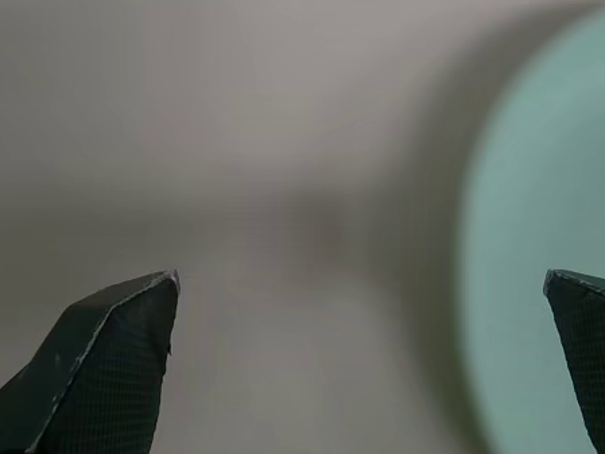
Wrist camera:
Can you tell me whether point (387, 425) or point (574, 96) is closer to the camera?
Point (387, 425)

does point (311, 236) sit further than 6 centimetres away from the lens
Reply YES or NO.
YES

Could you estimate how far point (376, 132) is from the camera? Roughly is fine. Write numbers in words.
Fifteen centimetres

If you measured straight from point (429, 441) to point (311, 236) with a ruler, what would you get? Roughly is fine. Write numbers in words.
Six centimetres

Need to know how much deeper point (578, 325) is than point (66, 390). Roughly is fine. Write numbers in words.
Three centimetres

